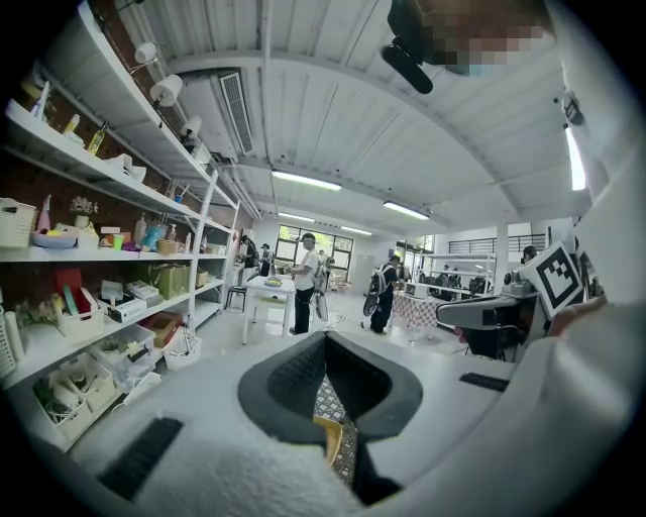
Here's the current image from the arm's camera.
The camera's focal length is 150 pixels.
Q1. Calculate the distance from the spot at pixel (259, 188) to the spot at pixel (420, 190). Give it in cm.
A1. 396.6 cm

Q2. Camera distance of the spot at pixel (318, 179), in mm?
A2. 2434 mm

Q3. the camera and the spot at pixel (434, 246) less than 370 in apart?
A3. yes

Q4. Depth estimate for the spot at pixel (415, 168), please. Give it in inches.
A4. 82.1 in

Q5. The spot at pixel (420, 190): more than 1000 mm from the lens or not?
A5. yes

